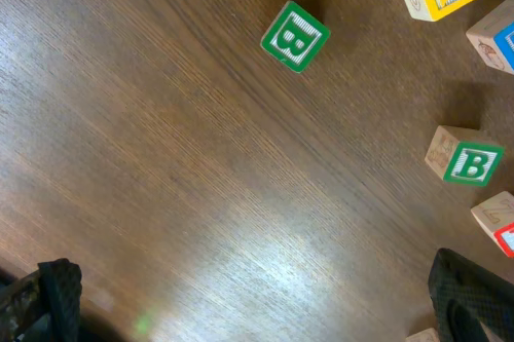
[request] Is the wooden block at 510,223 beyond where the jaws end up after a 89 millimetres advance along their pointing direction? (Y/N)
[reply] Y
[request] My fingers vs the wooden block at 510,223: how far apart, left to right?
[reply] Should be 189 millimetres right.
